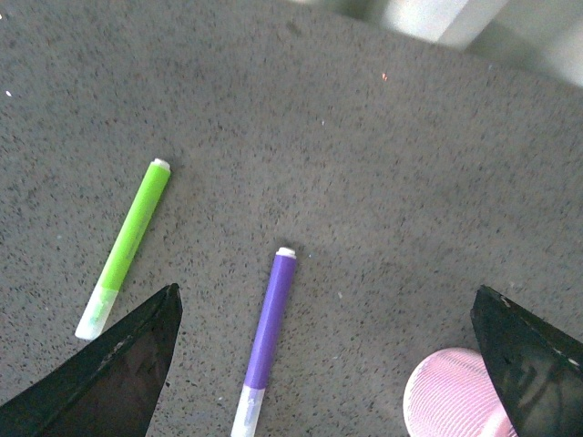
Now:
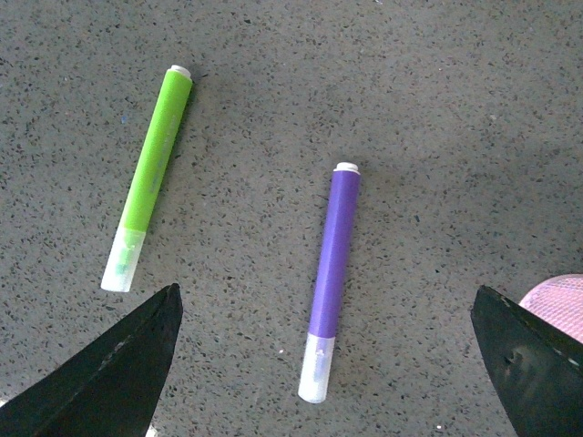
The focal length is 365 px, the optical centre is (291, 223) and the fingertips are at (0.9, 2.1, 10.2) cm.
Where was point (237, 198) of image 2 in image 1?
[197, 267]
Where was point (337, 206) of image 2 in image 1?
[276, 280]
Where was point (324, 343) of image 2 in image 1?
[255, 393]
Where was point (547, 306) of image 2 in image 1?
[434, 373]
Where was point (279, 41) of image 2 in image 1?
[243, 145]
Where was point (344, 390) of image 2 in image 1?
[270, 434]
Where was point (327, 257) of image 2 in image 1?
[265, 320]
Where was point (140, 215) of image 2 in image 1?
[116, 276]
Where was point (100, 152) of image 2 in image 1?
[88, 220]
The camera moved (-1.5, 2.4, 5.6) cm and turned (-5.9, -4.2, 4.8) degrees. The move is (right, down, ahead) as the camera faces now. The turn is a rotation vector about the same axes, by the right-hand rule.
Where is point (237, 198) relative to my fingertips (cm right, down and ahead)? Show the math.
Same point in image 1: (197, 267)
Lens distortion: small
With the camera's turn undone = (197, 267) rotated by (5.9, 4.2, -4.8) degrees = (228, 235)
Parallax in y = 235 - 198 = 37 px
Pixels from centre = 235 - 223 = 12 px
Depth = (focal length * move down - pixels from centre * move ahead) / parallax = (365 * 2.4 - 12 * 5.6) / 37 = (876 - 67.2) / 37 = 808.8 / 37 = 21.9 cm
Right of the camera = (x - centre x) * depth / focal length = (237 - 291) * 21.9 / 365 = -3.2 cm
Down from the camera = (y - centre y) * depth / focal length = (198 - 223) * 21.9 / 365 = -1.5 cm
From the fingertips = (right, down, depth) - fingertips = (-3.2, -1.5, 21.9) - (0.9, 2.1, 10.2) = (-4.1, -3.6, 11.7) cm
Between the fingers? no
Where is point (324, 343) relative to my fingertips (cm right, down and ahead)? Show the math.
Same point in image 1: (255, 393)
Lens distortion: small
With the camera's turn undone = (255, 393) rotated by (5.9, 4.2, -4.8) degrees = (295, 350)
Parallax in x = 295 - 324 = -29 px
Pixels from centre = 295 - 291 = 4 px
Depth = (focal length * move right - pixels from centre * move ahead) / parallax = (365 * (-1.5) - 4 * 5.6) / (-29) = (-547.5 - 22.4) / (-29) = -569.9 / (-29) = 19.7 cm
Right of the camera = (x - centre x) * depth / focal length = (324 - 291) * 19.7 / 365 = 1.8 cm
Down from the camera = (y - centre y) * depth / focal length = (343 - 223) * 19.7 / 365 = 6.5 cm
From the fingertips = (right, down, depth) - fingertips = (1.8, 6.5, 19.7) - (0.9, 2.1, 10.2) = (0.9, 4.4, 9.5) cm
Between the fingers? no
